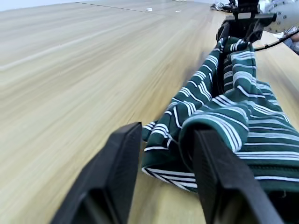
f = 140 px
The distance between the lens and point (65, 75) is 218 mm.
The camera sees point (4, 207) at a depth of 96 mm.
Point (230, 69) and point (10, 170) are 264 mm apart.
Point (230, 69) sits 197 mm from the camera.
Seen from the camera, point (142, 114) lies at a depth of 181 mm.
From the viewpoint of this photo, point (181, 74) is 268 mm away.
